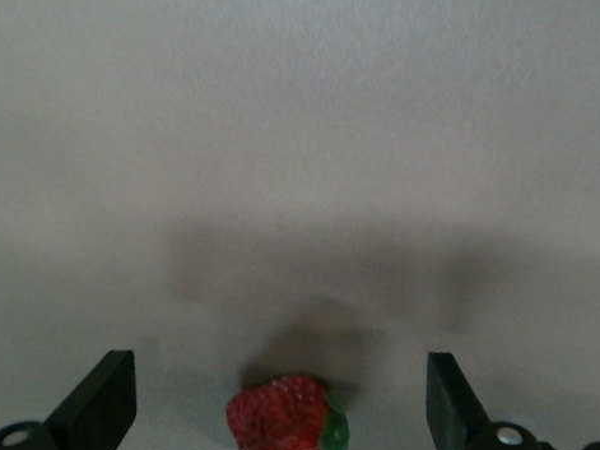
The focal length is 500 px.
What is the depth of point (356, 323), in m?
0.156
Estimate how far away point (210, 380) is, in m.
0.163
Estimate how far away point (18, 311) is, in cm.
16.7
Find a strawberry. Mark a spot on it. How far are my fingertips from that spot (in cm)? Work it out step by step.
Where the fingertips would meet: at (282, 363), depth ≈ 16.4 cm
Strawberry: at (291, 432), depth ≈ 13.5 cm
Forward = object depth - fingertip depth = 13.5 - 16.4 = -2.9 cm
Right of the fingertips ≈ 0.4 cm
Down from the fingertips ≈ 0.8 cm
Total distance = √(forward² + right² + down²) = √((-2.9)² + 0.4² + 0.8²) = 3.0 cm
